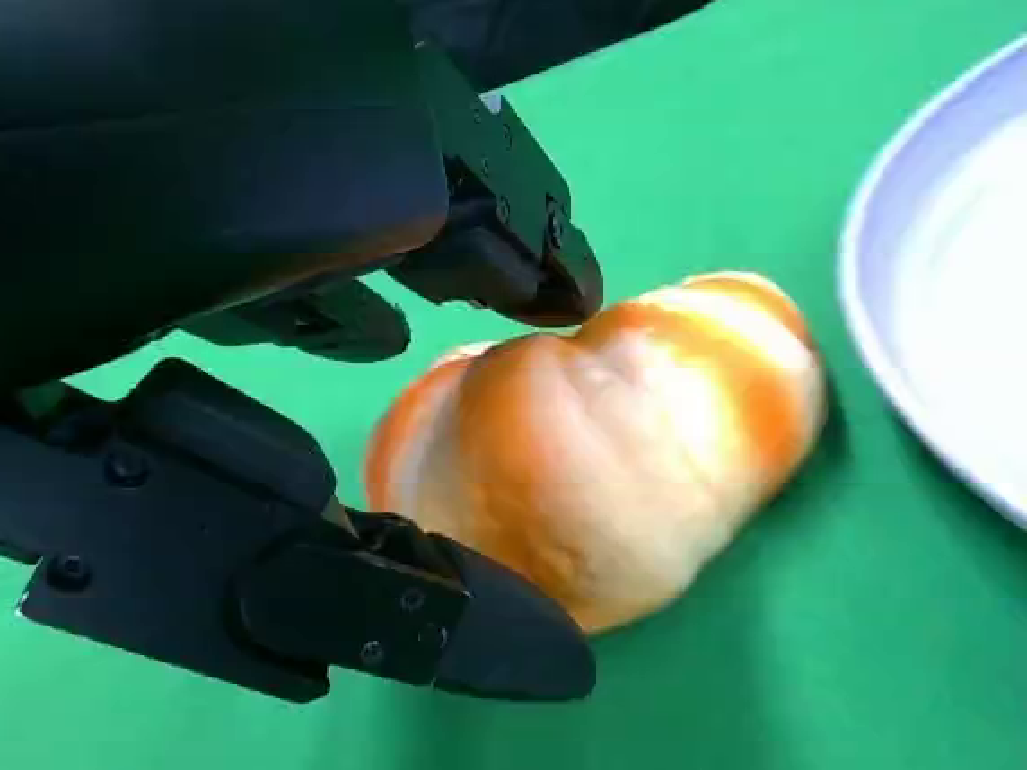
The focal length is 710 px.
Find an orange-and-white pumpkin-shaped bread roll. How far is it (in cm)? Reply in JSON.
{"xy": [598, 456], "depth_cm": 12.4}
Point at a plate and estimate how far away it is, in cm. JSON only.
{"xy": [932, 250], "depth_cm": 15.9}
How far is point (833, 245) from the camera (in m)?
0.195
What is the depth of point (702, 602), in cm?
14.3
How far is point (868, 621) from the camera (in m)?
0.126
